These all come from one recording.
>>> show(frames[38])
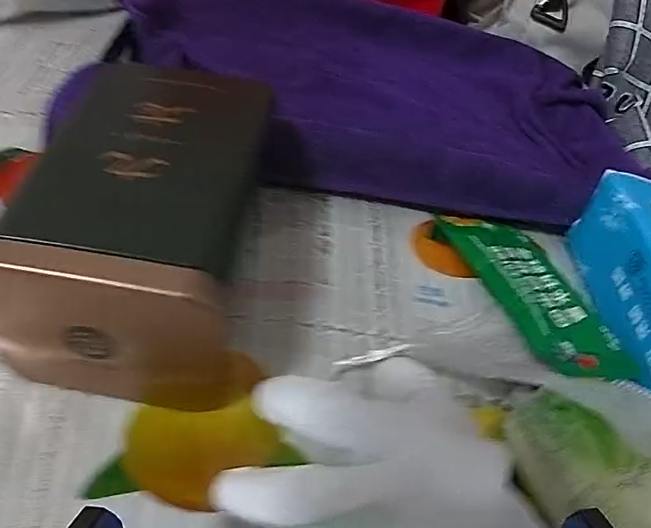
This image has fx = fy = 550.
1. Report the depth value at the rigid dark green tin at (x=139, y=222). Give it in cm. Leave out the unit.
15.1
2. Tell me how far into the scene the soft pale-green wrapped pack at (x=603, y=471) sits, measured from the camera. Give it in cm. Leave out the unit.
14.0
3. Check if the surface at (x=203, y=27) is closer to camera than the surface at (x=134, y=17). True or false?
false
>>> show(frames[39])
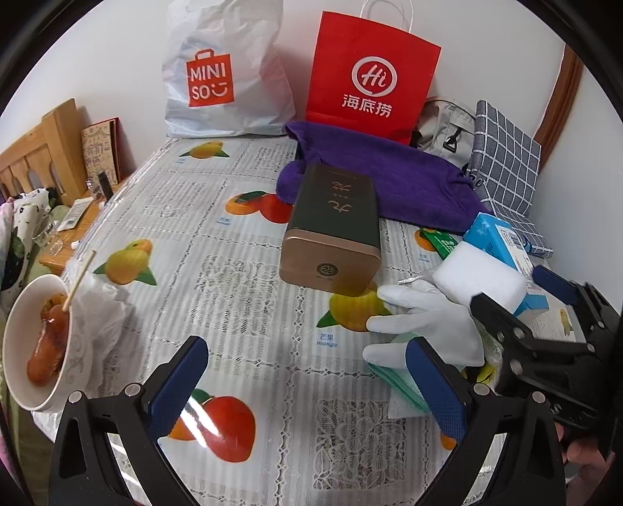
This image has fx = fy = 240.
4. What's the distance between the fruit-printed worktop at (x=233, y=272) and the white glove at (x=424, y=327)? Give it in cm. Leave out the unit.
17.7
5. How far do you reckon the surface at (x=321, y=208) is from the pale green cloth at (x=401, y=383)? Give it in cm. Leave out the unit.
15.8
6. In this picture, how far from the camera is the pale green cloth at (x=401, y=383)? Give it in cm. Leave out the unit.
16.1
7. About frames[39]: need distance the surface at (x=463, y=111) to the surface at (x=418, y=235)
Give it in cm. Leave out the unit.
34.9
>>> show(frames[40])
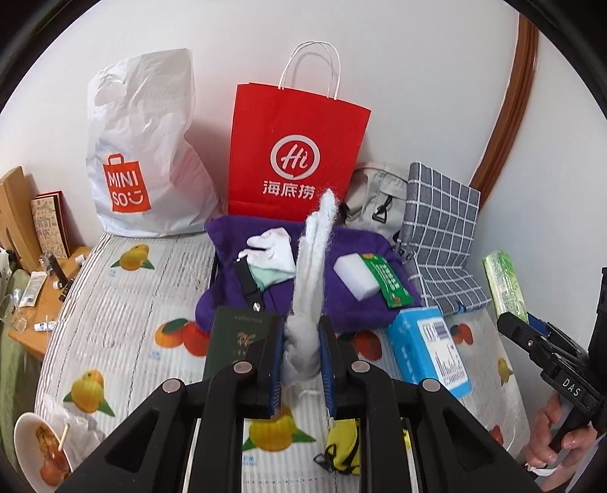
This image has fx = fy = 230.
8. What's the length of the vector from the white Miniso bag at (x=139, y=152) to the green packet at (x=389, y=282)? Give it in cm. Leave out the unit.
43.6
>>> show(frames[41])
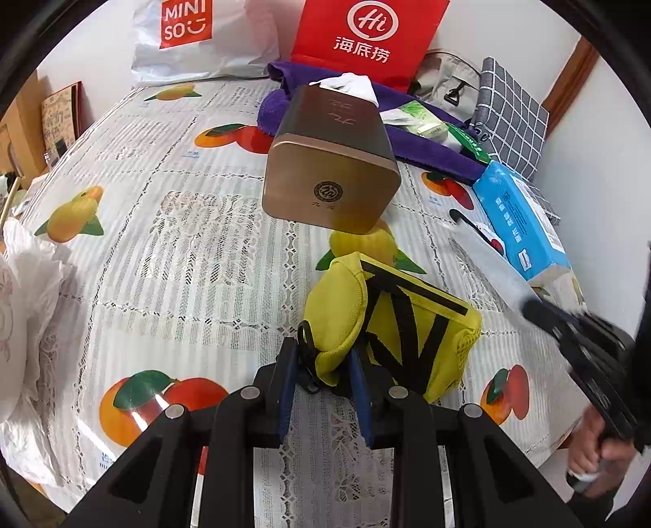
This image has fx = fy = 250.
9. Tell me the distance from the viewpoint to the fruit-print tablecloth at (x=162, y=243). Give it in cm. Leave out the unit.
13.7
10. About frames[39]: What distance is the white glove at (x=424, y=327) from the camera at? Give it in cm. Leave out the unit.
17.1
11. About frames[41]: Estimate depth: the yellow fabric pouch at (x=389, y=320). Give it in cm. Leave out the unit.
12.6
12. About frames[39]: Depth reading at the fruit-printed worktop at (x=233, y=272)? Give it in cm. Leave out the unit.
22.2
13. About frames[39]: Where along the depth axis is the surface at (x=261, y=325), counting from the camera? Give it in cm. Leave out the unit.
19.5
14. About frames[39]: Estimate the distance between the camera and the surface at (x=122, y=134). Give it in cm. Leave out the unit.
47.0
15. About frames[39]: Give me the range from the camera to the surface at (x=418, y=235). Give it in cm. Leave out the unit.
29.8
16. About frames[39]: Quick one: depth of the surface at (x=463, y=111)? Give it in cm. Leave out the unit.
34.6
